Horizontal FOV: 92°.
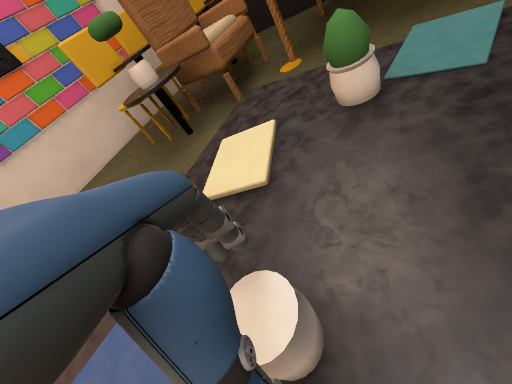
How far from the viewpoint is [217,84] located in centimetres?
320.0

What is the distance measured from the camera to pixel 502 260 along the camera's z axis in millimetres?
293

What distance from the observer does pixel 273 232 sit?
0.49 metres

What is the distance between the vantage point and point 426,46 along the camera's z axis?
644mm

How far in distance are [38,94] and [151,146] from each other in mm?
1298

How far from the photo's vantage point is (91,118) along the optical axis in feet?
10.22

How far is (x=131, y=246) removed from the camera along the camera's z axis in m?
0.10

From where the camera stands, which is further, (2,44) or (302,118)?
(2,44)

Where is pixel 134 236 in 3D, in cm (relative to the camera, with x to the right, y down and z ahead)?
(-5.2, 1.9, 10.6)

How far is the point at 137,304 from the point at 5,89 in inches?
141.75

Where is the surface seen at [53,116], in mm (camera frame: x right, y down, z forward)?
(-2281, -850, 2797)

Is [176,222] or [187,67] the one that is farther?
[187,67]

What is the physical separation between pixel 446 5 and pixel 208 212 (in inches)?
94.41

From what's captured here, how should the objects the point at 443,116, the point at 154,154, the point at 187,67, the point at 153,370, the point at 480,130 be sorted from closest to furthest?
the point at 153,370, the point at 480,130, the point at 443,116, the point at 187,67, the point at 154,154

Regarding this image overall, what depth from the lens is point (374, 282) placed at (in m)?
0.34

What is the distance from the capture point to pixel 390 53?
723 mm

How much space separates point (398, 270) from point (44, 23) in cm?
398.9

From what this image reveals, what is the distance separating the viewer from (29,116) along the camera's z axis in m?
2.64

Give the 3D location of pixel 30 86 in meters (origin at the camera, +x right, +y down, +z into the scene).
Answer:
(-2.414, -1.130, 2.659)

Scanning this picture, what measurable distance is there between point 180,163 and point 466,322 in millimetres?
2078

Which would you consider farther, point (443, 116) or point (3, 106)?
point (3, 106)

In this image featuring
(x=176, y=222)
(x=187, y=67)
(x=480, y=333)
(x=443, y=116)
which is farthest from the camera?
(x=187, y=67)

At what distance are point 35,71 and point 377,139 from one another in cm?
359.9
